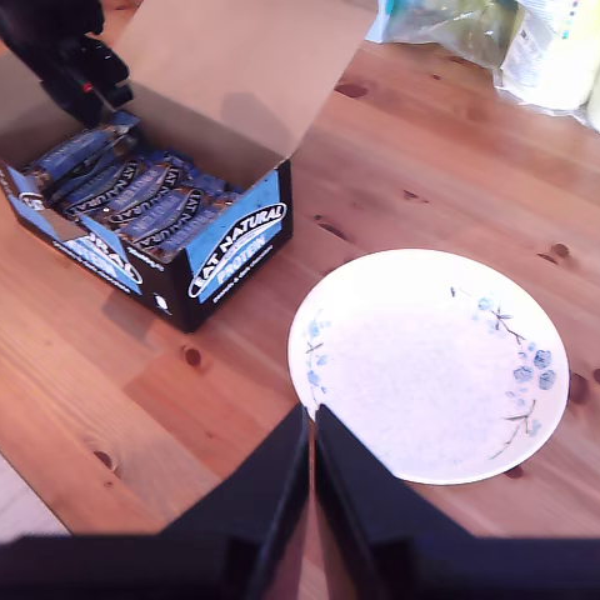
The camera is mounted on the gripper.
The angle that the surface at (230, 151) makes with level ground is 87 deg.
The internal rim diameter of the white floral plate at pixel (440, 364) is 17.7 cm.
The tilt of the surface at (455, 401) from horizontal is 1 deg.
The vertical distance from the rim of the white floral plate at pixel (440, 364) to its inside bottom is 2.9 cm.
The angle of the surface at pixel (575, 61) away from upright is 8 deg.
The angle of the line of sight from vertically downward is 38 deg.
